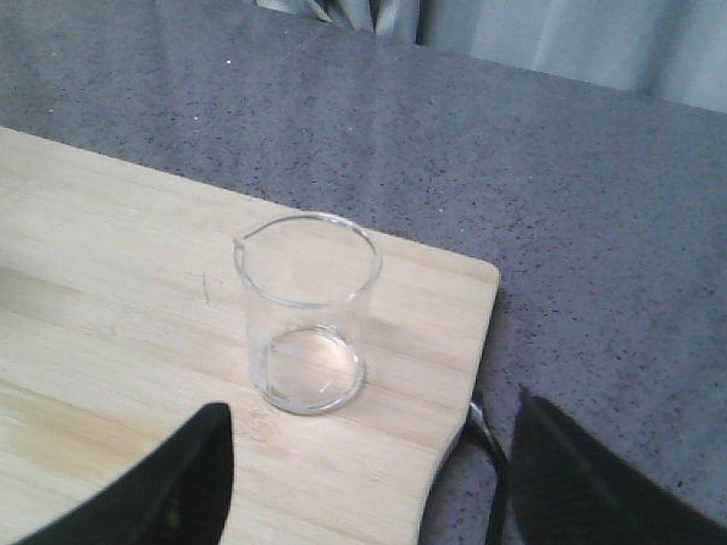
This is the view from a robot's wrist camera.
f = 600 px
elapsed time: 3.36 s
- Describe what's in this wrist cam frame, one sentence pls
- A clear, empty glass beaker-like cup stands on a light wooden board on a dark speckled surface, with two blurry dark gripper fingers at the bottom and a thin black object beside the board.
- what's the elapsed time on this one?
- 3.36 s
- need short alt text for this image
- Empty clear cup on a light wooden board, seen between dark gripper fingers.
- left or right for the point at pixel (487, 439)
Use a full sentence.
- In the photo, the point at pixel (487, 439) is found to the right of the gripper.
